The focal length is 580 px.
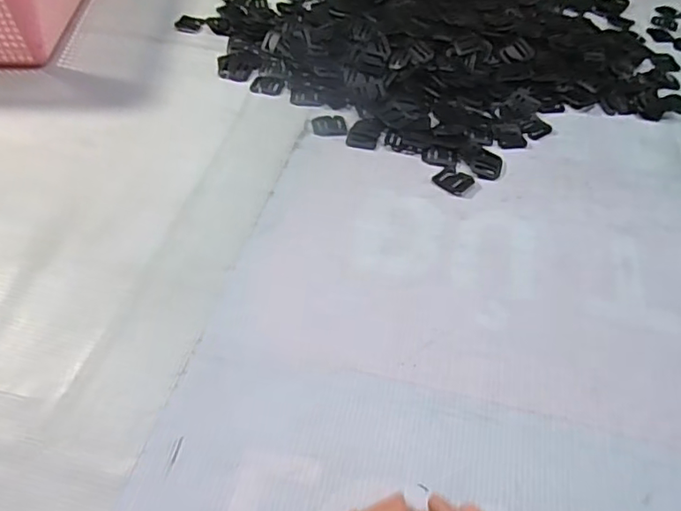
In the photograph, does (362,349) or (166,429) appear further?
(362,349)

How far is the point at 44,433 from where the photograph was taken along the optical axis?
0.365 meters

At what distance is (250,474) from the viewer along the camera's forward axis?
356mm

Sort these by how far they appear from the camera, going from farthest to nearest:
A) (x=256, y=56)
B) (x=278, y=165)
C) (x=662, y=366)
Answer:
1. (x=256, y=56)
2. (x=278, y=165)
3. (x=662, y=366)

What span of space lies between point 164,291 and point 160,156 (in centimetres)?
17.1

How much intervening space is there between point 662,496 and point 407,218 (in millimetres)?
278

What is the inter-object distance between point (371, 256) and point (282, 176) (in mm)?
132

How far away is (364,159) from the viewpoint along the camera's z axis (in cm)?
57.4

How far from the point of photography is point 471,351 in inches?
16.63

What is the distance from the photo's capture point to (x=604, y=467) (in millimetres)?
365

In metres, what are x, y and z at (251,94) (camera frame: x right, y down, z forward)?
(-0.098, -0.178, 0.638)

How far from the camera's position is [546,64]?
674mm

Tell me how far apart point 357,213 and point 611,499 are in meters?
0.291

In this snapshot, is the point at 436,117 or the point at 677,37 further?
the point at 677,37

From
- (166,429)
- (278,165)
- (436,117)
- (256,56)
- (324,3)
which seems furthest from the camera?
(324,3)

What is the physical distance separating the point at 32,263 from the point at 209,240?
0.459ft

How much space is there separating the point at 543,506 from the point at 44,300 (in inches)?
14.88

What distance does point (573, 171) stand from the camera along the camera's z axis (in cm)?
57.2

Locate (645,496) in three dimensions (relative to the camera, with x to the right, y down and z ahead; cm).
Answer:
(18.7, 14.8, 35.3)

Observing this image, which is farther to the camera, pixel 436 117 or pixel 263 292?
pixel 436 117

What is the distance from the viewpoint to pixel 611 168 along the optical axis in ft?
1.898

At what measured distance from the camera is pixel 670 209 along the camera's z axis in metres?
0.535

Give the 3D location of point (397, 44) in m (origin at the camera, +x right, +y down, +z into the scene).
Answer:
(0.066, -0.246, 0.671)
